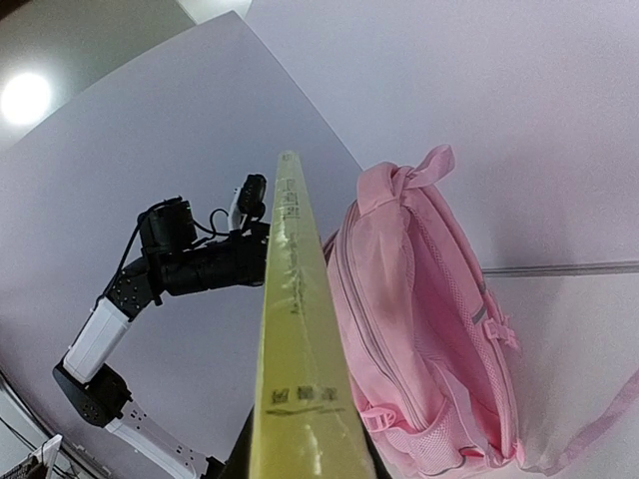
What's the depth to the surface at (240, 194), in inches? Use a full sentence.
From the viewpoint of this photo, the surface at (240, 194) is 17.0 in away.
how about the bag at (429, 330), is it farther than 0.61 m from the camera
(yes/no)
no
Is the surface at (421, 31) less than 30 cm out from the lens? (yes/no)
no
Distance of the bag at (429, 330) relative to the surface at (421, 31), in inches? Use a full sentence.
The direct distance between the surface at (421, 31) and the bag at (429, 330) works out to 20.2 in.
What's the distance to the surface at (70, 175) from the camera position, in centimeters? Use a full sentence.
The estimated depth of the surface at (70, 175) from the camera is 64.9 cm.
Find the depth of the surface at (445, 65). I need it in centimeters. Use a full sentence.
From the lens, the surface at (445, 65) is about 54.2 cm away.
